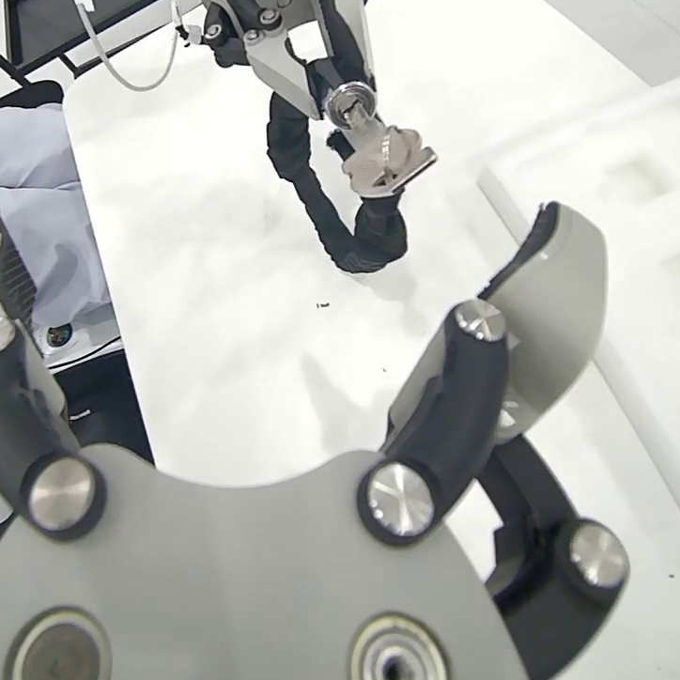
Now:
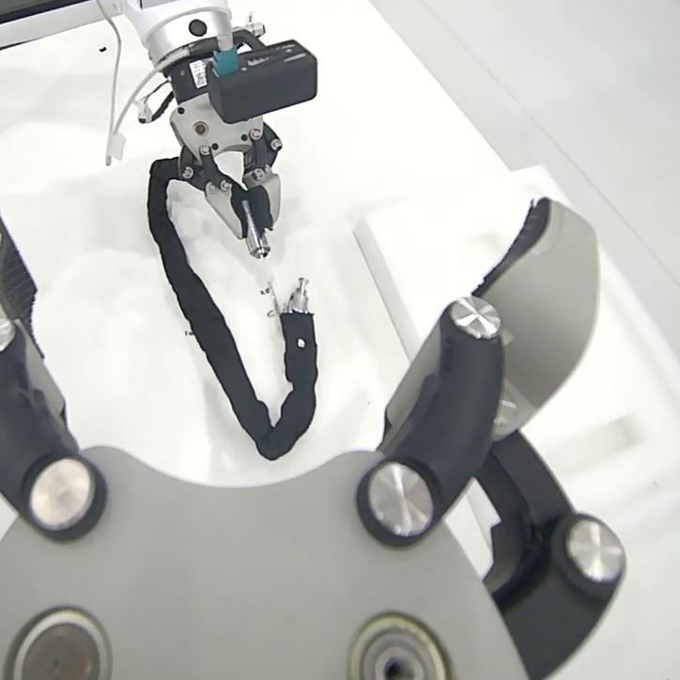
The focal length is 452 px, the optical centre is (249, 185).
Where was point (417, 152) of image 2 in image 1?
[532, 83]
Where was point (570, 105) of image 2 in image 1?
out of view
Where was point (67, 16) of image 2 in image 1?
[142, 18]
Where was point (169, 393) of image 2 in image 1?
[309, 363]
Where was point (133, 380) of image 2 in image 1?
[274, 355]
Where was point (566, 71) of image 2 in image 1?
out of view
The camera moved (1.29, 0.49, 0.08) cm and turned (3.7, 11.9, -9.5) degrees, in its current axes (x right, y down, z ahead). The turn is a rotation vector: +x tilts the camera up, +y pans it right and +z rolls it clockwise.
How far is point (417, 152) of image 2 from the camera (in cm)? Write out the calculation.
Match in image 1: (532, 83)
Lens distortion: too large to triangulate
Depth ≈ 52.1 cm
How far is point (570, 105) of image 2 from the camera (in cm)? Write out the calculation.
Match in image 1: out of view, so can't triangulate
Depth ≈ 130.6 cm
